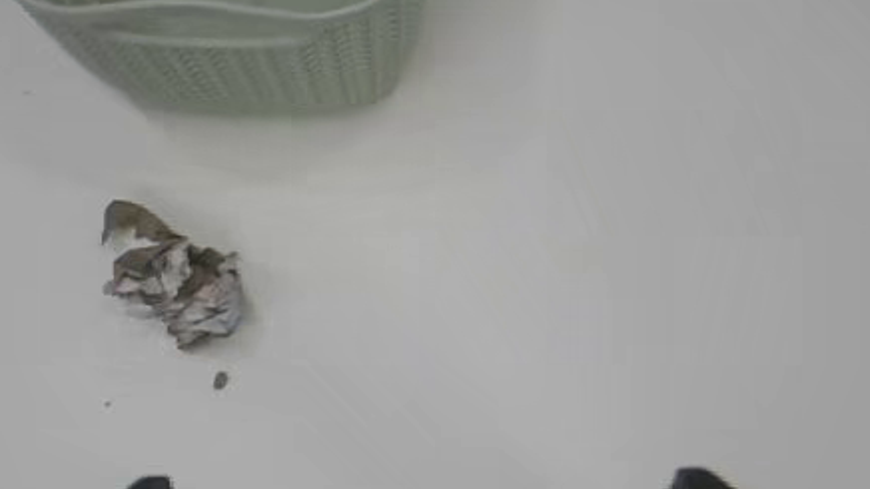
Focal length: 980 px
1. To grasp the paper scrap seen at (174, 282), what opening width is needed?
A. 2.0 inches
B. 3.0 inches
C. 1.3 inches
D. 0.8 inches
C. 1.3 inches
